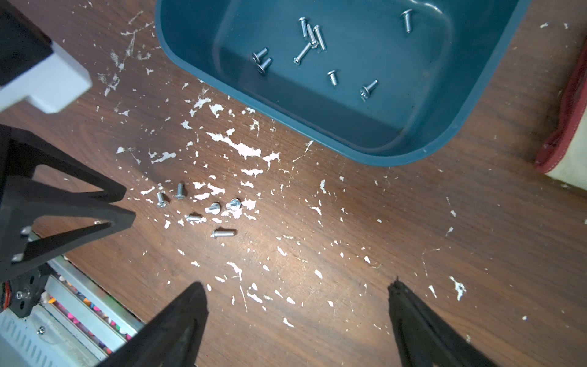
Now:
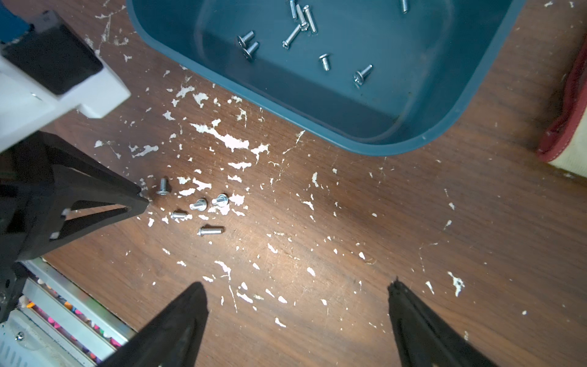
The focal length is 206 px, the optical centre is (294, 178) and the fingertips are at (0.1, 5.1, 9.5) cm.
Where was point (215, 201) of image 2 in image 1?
[228, 205]
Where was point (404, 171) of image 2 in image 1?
[407, 179]
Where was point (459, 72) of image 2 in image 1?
[458, 88]
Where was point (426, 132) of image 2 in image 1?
[426, 145]
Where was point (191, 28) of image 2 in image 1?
[209, 45]
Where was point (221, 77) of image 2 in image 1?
[234, 90]
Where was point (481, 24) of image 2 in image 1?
[479, 44]
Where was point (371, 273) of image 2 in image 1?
[376, 276]
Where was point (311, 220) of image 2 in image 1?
[319, 225]
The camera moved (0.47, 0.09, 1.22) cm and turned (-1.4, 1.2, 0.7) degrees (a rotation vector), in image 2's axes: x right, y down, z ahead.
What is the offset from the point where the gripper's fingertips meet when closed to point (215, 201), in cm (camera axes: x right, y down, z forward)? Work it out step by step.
Same point in image 1: (228, 205)
Lens distortion: small
Without the rotation = (228, 205) rotated by (1.4, -1.2, -0.7) degrees = (224, 201)
Parallax in x = 224 − 215 = 9 px, too small to triangulate
Depth ≈ 19.9 cm
Right of the camera ≈ -7.7 cm
Down from the camera ≈ 2.0 cm
Offset = (right, down, depth) − fingertips = (-7.7, 2.0, 19.9) − (0.1, 5.1, 9.5) = (-7.8, -3.1, 10.4) cm
Is that point where the fingertips would close? no
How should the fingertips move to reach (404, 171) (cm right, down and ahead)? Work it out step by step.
Same point in image 1: (407, 179)
Lens distortion: small
Without the rotation = (407, 179) rotated by (1.4, -1.2, -0.7) degrees = (401, 173)
Parallax in x = 401 − 404 = -3 px, too small to triangulate
Depth ≈ 17.5 cm
Right of the camera = (x − centre x) × depth ÷ focal length = (404 − 294) × 17.5 ÷ 206 = 9.3 cm
Down from the camera = (y − centre y) × depth ÷ focal length = (171 − 178) × 17.5 ÷ 206 = -0.6 cm
Offset = (right, down, depth) − fingertips = (9.3, -0.6, 17.5) − (0.1, 5.1, 9.5) = (9.2, -5.7, 8.0) cm
Is that point where the fingertips would close? no
